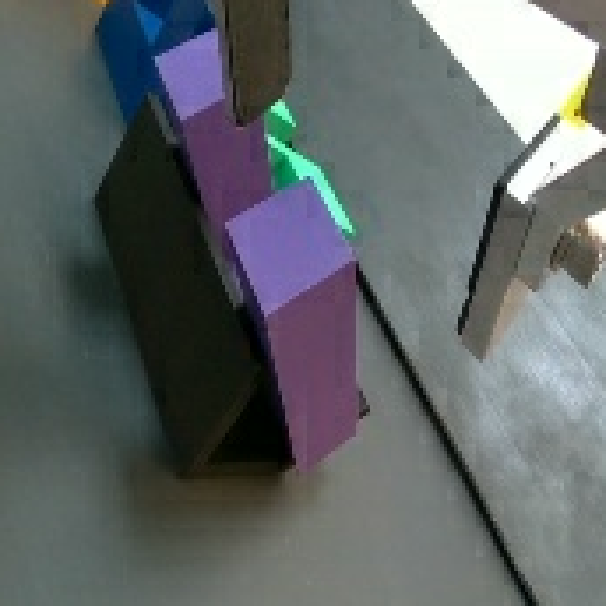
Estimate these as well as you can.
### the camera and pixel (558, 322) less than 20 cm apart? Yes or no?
No

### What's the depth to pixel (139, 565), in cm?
About 17.2 cm from the camera.

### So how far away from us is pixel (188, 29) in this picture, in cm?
The camera is 29.7 cm from pixel (188, 29).

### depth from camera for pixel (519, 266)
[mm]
Depth: 104 mm.

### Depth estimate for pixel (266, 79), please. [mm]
It's roughly 159 mm from the lens.

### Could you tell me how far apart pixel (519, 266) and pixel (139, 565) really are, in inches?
Roughly 5.2 in in a straight line.

